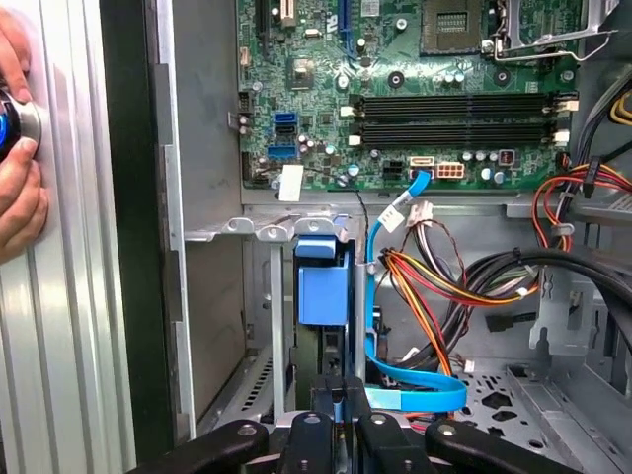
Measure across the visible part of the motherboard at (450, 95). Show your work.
True size ≈ 24.1 cm
Endpoints: (239, 95), (575, 95)
Size in the image = 575 − 239 = 336 px
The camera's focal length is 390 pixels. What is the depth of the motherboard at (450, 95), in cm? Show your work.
Depth = focal length × true size ÷ size in the image = 390 × 24.1 ÷ 336 = 28.0 cm
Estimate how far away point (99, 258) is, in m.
0.361
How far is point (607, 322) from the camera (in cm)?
30.1
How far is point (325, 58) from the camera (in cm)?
29.5
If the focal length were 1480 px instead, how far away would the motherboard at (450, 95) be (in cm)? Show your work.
Depth = focal length × true size ÷ size in the image = 1480 × 24.1 ÷ 336 = 106.2 cm
